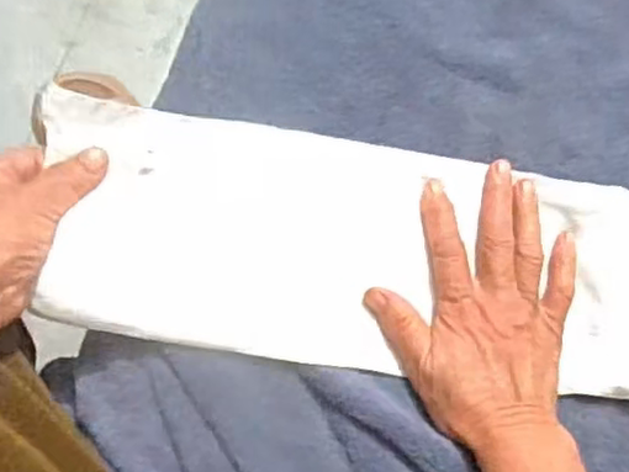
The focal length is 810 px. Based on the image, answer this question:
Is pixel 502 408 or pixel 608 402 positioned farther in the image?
pixel 608 402

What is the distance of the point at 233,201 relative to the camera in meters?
0.494

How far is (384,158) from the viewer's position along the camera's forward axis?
1.646ft

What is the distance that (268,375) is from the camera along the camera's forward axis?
0.466 metres

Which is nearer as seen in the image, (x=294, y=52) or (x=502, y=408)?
(x=502, y=408)

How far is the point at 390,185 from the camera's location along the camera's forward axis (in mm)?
500

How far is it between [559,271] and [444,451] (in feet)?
0.436

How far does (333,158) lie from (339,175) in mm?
11

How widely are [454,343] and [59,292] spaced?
22.7 centimetres

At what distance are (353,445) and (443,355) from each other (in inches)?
2.93

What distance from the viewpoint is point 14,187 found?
1.527 ft

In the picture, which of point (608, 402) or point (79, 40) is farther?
point (79, 40)

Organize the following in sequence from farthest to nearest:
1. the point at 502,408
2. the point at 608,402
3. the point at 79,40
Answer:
the point at 79,40 > the point at 608,402 > the point at 502,408

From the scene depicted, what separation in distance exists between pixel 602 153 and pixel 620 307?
4.06 inches

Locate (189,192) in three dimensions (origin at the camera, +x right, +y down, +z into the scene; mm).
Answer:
(-73, -25, 492)

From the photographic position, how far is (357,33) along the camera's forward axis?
0.508m

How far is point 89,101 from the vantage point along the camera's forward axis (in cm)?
49.4

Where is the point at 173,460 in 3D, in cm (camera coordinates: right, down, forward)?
(-8.0, 12.8, 46.3)

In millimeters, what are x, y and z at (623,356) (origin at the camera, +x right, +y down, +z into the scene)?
(191, 74, 480)

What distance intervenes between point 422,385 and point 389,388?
0.021 metres

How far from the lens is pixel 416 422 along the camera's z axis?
0.469m

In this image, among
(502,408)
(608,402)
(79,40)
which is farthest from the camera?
(79,40)

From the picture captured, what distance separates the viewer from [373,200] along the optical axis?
500mm
